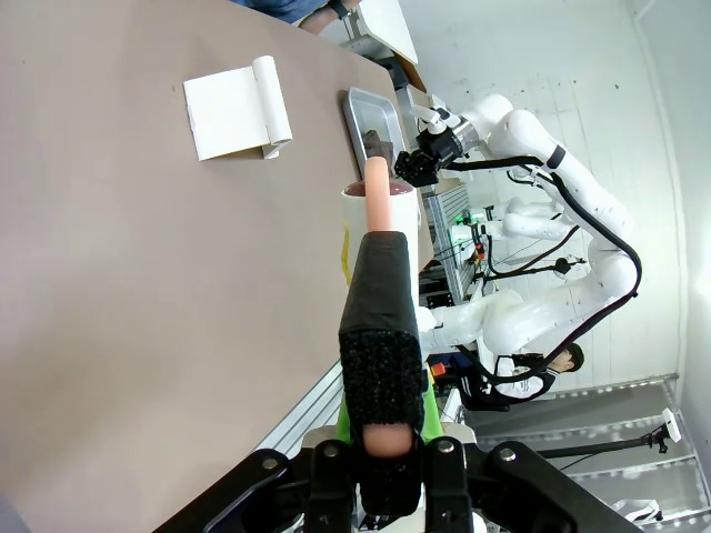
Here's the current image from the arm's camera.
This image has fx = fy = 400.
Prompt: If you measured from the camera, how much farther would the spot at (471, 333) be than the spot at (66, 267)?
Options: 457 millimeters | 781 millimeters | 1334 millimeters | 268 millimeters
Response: 781 millimeters

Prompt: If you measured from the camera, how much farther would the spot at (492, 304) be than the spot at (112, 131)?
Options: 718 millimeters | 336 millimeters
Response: 718 millimeters

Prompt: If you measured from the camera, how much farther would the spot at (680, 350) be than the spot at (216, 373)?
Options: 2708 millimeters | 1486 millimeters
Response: 2708 millimeters

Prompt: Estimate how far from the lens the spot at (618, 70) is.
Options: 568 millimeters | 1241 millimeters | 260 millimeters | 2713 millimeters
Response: 2713 millimeters

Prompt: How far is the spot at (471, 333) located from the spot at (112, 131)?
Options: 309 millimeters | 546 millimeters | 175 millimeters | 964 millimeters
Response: 964 millimeters

